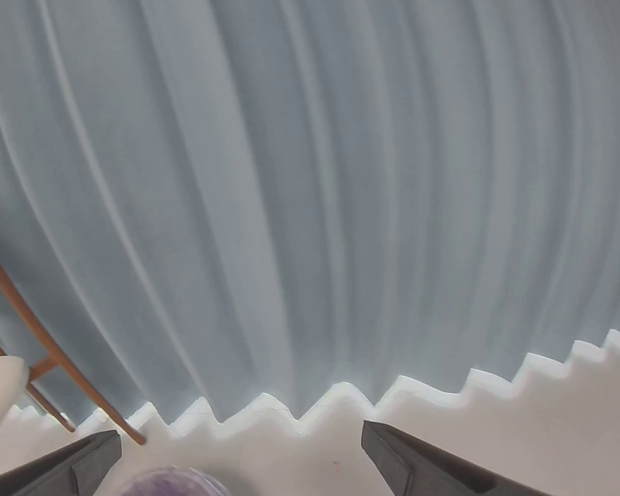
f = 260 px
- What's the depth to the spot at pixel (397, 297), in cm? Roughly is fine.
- roughly 49 cm
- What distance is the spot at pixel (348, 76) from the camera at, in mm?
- roughly 356 mm
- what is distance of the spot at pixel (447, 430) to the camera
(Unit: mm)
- roughly 532 mm
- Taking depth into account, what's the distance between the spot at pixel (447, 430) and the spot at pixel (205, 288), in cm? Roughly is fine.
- roughly 67 cm
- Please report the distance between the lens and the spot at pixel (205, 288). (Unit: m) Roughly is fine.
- roughly 0.48 m
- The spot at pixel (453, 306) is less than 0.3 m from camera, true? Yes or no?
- no
